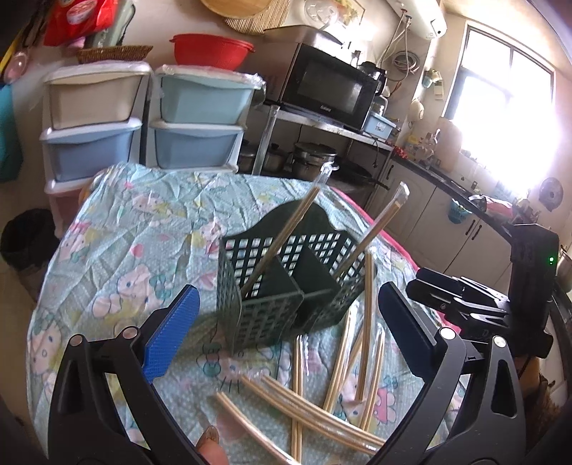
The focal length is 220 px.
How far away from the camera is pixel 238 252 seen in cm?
23.1

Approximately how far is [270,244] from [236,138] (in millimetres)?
610

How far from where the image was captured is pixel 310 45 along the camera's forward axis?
1.936 feet

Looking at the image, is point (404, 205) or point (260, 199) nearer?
point (260, 199)

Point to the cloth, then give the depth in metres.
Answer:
[142, 232], 0.329 metres

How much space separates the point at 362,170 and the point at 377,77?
28.52 inches

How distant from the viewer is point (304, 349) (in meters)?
0.252

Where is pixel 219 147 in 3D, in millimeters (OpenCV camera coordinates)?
(-223, -273, 692)

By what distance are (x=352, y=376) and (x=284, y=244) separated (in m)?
0.199

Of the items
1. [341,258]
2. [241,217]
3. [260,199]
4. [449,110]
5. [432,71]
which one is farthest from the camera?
[449,110]

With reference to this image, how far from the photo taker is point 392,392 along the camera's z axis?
0.215m

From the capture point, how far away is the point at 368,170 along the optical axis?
64.04 inches

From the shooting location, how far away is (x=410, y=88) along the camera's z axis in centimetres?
139.5

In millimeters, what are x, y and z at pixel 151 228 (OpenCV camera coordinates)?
(-243, 0, 347)

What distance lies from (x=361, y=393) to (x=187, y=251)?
0.330 meters

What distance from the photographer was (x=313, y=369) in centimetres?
23.2

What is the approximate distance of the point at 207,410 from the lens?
0.156 m

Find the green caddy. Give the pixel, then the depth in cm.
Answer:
[286,283], 21.9 cm

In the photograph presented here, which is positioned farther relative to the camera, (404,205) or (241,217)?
(404,205)
